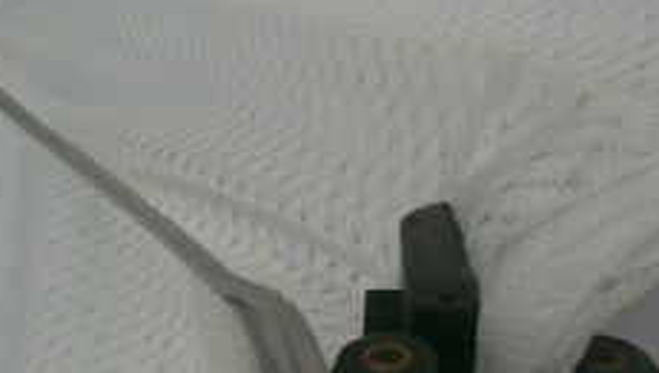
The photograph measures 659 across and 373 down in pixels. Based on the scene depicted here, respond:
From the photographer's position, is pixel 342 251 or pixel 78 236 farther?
pixel 78 236

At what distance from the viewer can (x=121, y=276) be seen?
0.659 feet

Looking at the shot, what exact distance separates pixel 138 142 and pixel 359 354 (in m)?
0.169

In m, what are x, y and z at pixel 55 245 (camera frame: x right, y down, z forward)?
(-0.093, 0.021, 0.225)

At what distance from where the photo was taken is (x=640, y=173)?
89mm

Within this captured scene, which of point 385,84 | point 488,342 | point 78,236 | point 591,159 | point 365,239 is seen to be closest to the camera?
point 488,342

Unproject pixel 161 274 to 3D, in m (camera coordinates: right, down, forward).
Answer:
(-0.049, 0.026, 0.191)

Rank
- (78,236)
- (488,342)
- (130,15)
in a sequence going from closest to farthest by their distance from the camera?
(488,342) < (78,236) < (130,15)

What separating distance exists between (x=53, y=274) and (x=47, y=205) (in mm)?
31

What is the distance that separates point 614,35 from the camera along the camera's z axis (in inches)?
5.46

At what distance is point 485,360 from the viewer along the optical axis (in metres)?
0.077

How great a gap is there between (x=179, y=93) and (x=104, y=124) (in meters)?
0.036

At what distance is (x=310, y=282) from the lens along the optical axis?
0.508ft

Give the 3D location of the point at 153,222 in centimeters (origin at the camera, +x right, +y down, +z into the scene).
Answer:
(-5.4, 1.1, 20.1)

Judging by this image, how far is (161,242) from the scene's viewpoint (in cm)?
19.6

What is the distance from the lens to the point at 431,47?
0.170 metres

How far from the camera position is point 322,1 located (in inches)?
8.09

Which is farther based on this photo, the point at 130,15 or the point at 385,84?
the point at 130,15

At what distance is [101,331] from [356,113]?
0.333 ft

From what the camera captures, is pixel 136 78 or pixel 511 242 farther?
pixel 136 78

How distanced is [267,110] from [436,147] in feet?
0.212

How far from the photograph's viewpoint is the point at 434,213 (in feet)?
0.344
